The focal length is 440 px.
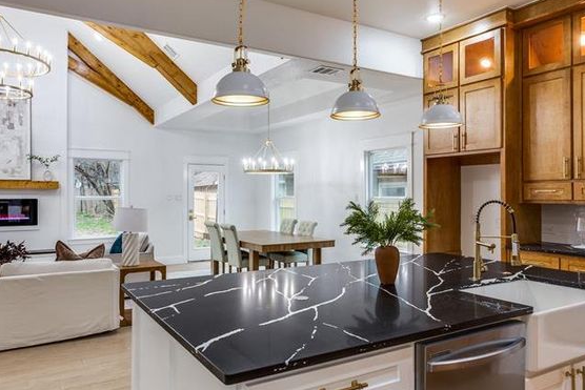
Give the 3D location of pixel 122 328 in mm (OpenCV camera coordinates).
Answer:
(-1747, 1369, 4526)

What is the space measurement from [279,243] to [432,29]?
2908 mm

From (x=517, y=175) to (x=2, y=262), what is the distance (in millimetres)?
5198

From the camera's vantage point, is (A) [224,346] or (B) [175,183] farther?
(B) [175,183]

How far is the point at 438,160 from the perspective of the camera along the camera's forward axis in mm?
4764

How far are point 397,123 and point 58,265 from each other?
4.22 meters

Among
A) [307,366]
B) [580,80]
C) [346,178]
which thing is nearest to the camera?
[307,366]

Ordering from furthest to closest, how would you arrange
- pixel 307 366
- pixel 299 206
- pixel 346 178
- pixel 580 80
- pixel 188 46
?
1. pixel 299 206
2. pixel 346 178
3. pixel 188 46
4. pixel 580 80
5. pixel 307 366

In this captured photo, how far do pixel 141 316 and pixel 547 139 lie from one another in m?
3.56

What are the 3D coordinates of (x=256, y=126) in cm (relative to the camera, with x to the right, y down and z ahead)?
(-72, -136, 863)

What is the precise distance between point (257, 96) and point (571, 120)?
9.64ft

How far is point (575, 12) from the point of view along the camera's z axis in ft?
11.9

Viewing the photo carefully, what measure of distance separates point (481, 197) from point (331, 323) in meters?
3.65

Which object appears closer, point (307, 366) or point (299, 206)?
point (307, 366)

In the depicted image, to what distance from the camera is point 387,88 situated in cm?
502

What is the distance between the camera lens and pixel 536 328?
1.87 meters

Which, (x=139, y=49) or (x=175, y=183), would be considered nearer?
(x=139, y=49)

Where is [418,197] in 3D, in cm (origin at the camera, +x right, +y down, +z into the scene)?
(150, 2, 526)

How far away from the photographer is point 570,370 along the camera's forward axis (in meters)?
2.03

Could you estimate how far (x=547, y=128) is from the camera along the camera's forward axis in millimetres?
3822

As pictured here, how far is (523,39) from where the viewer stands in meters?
3.99

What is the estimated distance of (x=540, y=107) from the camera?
12.7 feet

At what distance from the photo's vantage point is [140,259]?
17.2 ft
